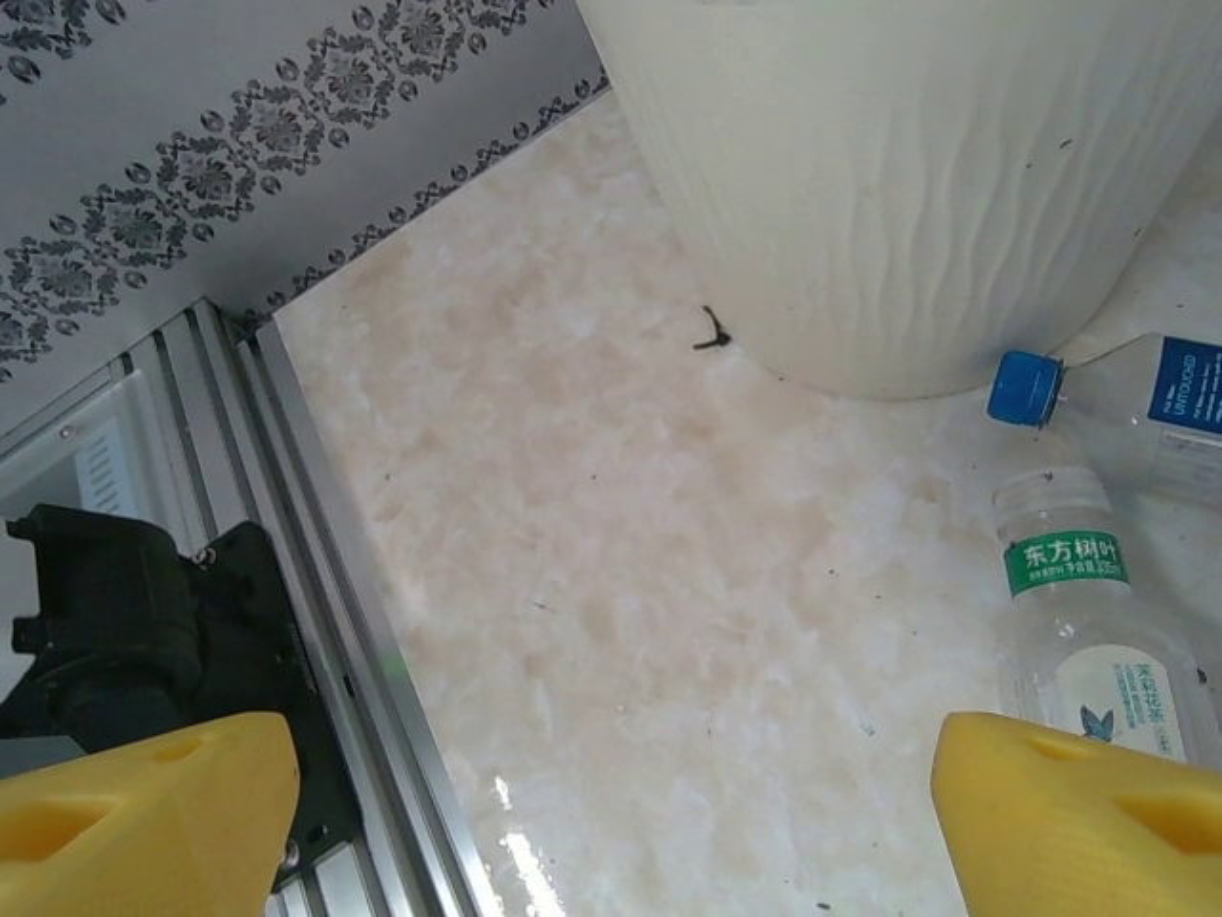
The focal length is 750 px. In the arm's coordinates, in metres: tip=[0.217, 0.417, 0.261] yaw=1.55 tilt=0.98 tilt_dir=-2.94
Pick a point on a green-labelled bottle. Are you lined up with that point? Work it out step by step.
Green-labelled bottle: at (1074, 602)
Spot straight below the gripper: (799, 830)
Offset right in the image ≈ 0.109 m
Offset up in the image ≈ 0.069 m
Image right, in the arm's axes = (cos(yaw), sin(yaw)) = (cos(1.55), sin(1.55)) = (0.021, 1.000)
Image up, in the arm's axes = (-sin(yaw), cos(yaw)) = (-1.000, 0.021)
Move = offset right × image right + offset up × image up = 0.109 × (0.021, 1.000) + 0.069 × (-1.000, 0.021) = (-0.067, 0.110) m
Goal = tip + move = (0.217, 0.417) + (-0.067, 0.110) = (0.150, 0.527) m
Length of the move = √((-0.067)² + 0.110²) = 0.129 m
Lined up (within 0.02 m)? 0.129 ≥ 0.02, so no
